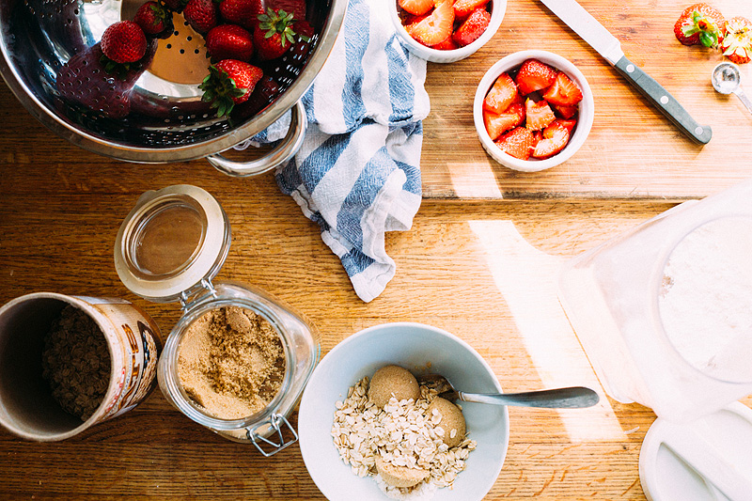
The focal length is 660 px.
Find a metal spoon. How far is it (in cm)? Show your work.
Pixel: (515, 399)
Opposite edges: (419, 382), (596, 402)
Span in the image = √((596 - 419)² + (402 - 382)²) = 178 px
Actual span ≈ 11.9 cm
Depth = focal length × actual span / span in the image = 660 × 11.9 / 178 = 44.1 cm
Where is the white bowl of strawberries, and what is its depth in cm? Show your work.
Pixel: (533, 110)
Opposite edges: (492, 157), (572, 64)
Span in the image = √((572 - 492)² + (157 - 64)²) = 123 px
Actual span ≈ 9.9 cm
Depth = focal length × actual span / span in the image = 660 × 9.9 / 123 = 53.1 cm
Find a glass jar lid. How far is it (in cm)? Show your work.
Pixel: (172, 243)
Opposite edges: (130, 289), (212, 196)
Span in the image = √((212 - 130)² + (289 - 196)²) = 124 px
Actual span ≈ 9.2 cm
Depth = focal length × actual span / span in the image = 660 × 9.2 / 124 = 49.0 cm
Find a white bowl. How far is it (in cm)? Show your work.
Pixel: (411, 358)
Opposite edges: (300, 407), (505, 407)
Span in the image = 505 - 300 = 205 px
Actual span ≈ 14.7 cm
Depth = focal length × actual span / span in the image = 660 × 14.7 / 205 = 47.3 cm
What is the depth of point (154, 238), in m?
0.49
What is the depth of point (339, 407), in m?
0.50
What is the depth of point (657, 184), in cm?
54.5
